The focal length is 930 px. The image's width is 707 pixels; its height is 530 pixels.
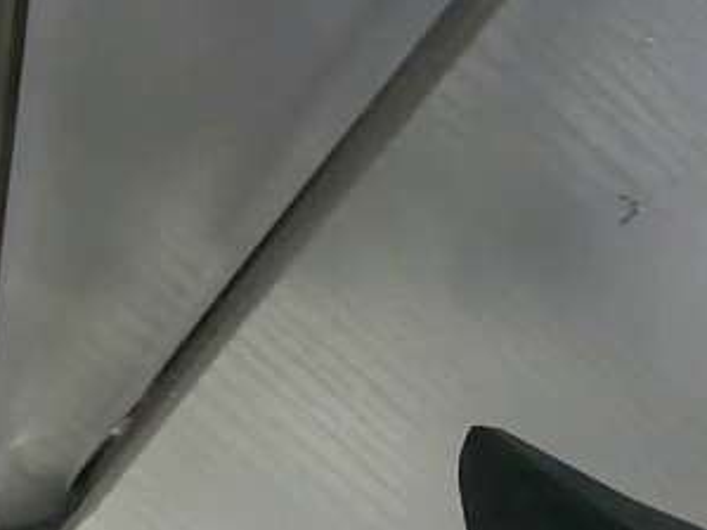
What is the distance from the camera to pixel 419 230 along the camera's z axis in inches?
6.71

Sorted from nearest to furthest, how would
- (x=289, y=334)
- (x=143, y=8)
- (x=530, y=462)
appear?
(x=530, y=462)
(x=143, y=8)
(x=289, y=334)

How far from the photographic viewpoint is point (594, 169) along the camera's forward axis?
16.7 cm

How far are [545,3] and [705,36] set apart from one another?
0.026 m

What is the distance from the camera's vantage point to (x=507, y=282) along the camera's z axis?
17.4cm

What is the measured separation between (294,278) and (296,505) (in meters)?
0.051

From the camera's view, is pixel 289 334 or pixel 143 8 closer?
pixel 143 8

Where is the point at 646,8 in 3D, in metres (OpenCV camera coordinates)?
(0.045, -0.040, 0.158)

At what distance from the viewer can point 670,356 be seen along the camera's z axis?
0.180 meters

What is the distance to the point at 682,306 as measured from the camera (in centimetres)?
17.6

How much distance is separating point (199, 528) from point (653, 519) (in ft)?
0.367

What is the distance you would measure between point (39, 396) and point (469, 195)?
94mm

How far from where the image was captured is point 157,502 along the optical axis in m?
0.191

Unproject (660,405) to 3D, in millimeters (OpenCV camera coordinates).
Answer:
(57, 27, 183)

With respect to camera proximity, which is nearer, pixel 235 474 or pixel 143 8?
pixel 143 8

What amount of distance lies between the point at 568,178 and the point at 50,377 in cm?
10.5

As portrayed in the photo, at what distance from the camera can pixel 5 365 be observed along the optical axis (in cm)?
18.0

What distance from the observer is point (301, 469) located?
0.618ft

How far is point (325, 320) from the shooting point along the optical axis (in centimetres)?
17.7

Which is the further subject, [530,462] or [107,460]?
[107,460]

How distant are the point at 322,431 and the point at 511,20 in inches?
3.29

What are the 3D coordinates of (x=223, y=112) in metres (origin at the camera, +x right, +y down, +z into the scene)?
(-0.023, -0.026, 0.162)

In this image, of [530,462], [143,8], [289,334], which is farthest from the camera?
[289,334]
